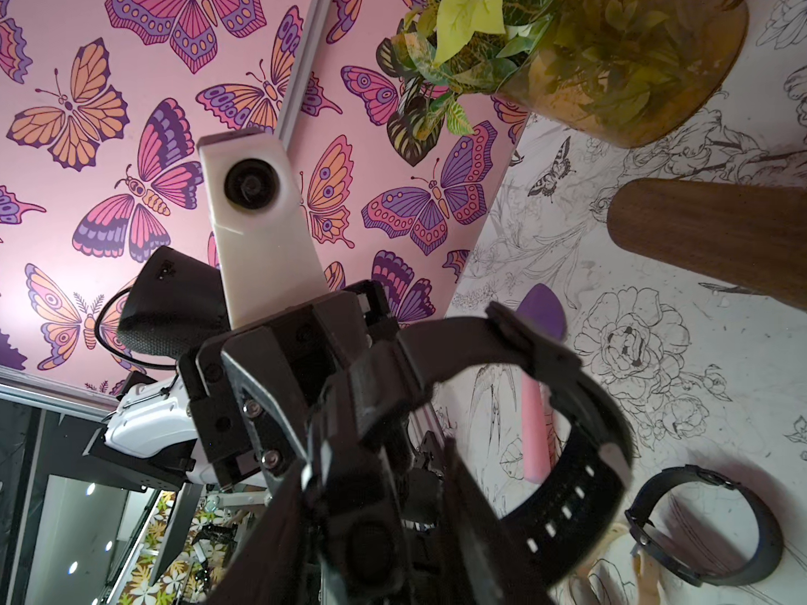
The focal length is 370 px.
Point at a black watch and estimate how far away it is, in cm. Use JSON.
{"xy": [677, 475], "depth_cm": 24.7}
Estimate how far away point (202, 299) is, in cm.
22.7
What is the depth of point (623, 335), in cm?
33.7
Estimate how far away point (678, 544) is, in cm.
25.3
